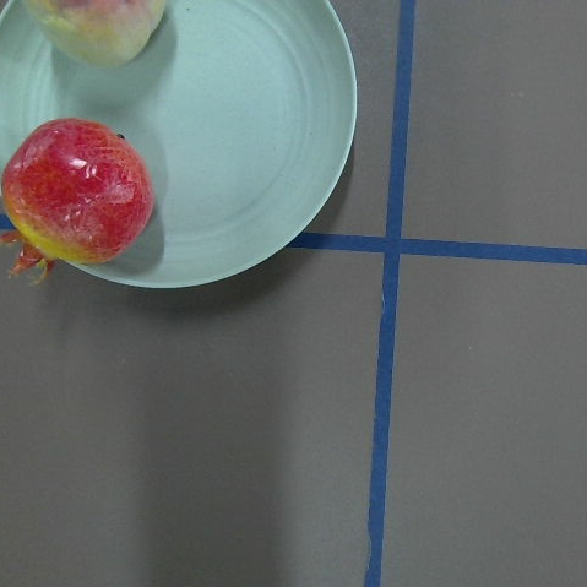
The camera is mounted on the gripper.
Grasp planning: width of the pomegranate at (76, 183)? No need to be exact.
7 centimetres
